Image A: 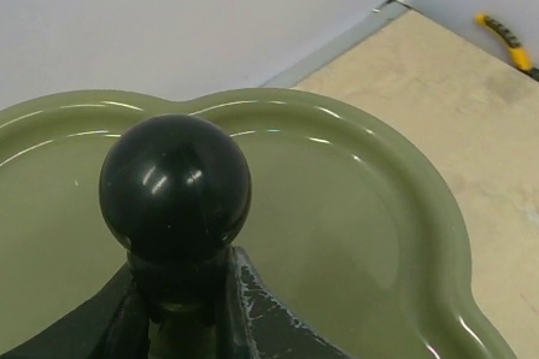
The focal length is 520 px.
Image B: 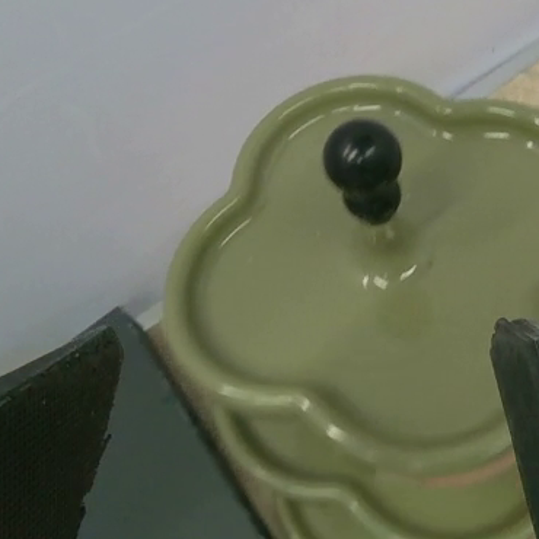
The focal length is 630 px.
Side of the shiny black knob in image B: right.
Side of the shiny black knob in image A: left.
